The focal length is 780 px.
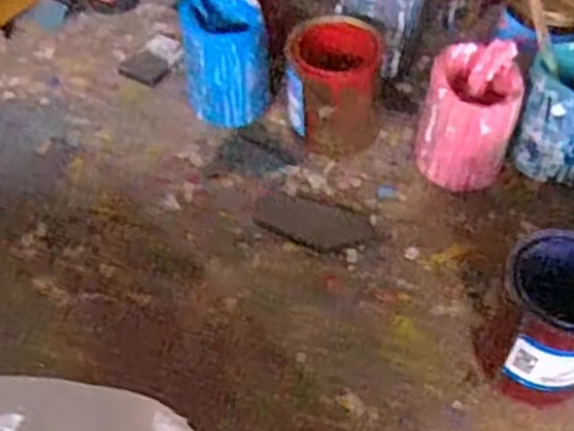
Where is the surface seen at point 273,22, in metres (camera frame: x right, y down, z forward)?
(-0.017, -0.252, 1.022)

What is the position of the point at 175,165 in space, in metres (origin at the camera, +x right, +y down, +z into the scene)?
(-0.132, -0.059, 0.936)

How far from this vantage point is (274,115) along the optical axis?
37.91 inches

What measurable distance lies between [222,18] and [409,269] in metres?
0.358

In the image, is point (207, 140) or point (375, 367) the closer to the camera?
point (375, 367)

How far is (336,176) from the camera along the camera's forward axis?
0.900m

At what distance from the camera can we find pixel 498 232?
0.842 metres

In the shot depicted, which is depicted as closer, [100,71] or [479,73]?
[479,73]

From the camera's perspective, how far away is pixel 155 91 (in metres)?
1.007

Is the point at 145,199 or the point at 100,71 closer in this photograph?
the point at 145,199

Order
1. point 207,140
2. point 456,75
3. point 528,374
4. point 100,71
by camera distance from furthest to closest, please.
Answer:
1. point 100,71
2. point 207,140
3. point 456,75
4. point 528,374

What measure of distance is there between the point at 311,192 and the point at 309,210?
0.025 m

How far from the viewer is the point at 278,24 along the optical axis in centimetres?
102.8

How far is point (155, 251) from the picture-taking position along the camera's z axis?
862 millimetres

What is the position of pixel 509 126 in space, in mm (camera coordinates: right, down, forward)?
(233, -93, 809)

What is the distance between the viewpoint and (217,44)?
88.3 cm

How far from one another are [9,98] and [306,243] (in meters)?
0.447

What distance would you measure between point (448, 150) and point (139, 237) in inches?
13.91

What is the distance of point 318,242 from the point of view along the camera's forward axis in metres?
0.855

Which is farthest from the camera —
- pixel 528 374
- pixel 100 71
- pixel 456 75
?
pixel 100 71

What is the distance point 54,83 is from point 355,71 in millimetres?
404

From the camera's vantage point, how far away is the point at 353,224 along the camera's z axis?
2.845 ft

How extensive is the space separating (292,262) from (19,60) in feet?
1.601
